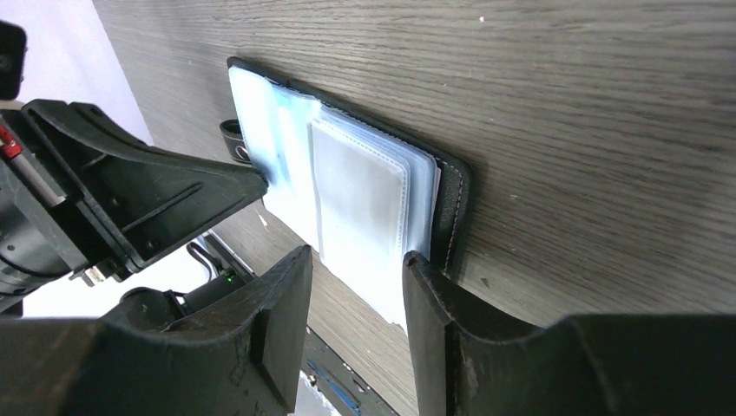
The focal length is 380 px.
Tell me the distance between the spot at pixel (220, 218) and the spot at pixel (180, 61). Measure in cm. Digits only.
14
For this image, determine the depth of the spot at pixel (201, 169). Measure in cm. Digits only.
21
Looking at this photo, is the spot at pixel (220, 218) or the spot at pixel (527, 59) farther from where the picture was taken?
spot at pixel (220, 218)
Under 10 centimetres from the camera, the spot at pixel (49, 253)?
no
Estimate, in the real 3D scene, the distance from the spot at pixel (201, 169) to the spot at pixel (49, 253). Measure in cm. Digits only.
9
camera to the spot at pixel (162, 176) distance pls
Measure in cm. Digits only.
21
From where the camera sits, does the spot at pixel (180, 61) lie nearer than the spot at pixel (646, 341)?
no
